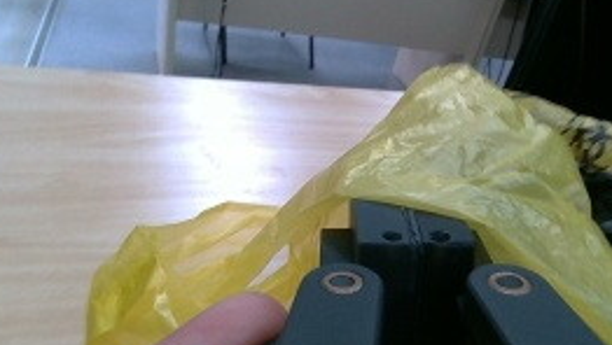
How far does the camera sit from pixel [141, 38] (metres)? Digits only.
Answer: 2.28
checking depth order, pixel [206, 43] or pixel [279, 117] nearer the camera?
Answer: pixel [279, 117]
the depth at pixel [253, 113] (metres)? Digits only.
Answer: 0.51
